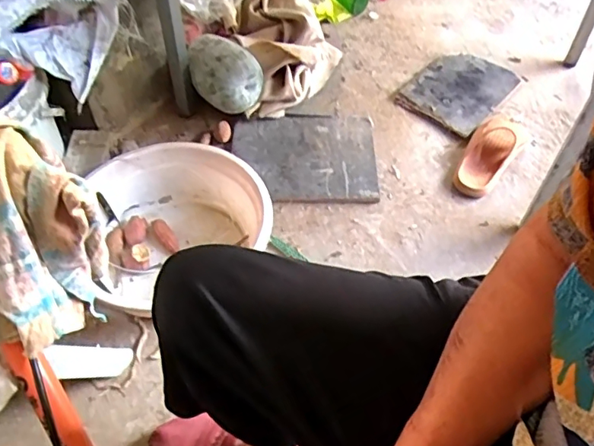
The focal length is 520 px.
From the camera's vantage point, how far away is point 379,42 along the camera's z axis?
1.38 meters

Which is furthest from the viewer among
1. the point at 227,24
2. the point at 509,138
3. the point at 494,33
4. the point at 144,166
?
the point at 494,33

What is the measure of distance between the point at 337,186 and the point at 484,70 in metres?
0.55

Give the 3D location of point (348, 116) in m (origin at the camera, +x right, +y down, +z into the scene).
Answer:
(0.117, -0.242, 1.166)

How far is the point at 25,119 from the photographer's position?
2.587 ft

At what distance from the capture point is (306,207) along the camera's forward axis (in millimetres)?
1005

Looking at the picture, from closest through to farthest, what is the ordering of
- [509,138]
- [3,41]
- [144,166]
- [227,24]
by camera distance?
[3,41]
[144,166]
[509,138]
[227,24]

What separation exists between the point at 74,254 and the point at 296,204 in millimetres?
514

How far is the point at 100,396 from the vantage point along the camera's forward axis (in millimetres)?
767

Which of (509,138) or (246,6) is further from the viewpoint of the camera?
(246,6)

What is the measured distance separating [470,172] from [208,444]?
71.1 centimetres

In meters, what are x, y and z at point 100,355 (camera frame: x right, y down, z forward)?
(-0.285, 0.192, 0.749)

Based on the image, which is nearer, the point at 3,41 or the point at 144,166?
the point at 3,41

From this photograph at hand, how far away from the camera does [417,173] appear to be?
42.32 inches

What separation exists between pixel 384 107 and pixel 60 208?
853mm

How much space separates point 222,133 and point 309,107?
220mm

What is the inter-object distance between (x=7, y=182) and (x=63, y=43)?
0.41 metres

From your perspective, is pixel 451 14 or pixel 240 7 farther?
pixel 451 14

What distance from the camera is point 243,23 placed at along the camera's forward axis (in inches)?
47.66

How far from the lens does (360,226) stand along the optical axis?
3.229ft

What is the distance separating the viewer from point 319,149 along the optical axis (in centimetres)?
108.4

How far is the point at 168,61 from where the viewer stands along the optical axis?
1.08m

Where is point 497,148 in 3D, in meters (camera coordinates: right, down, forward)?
(0.418, -0.156, 1.076)
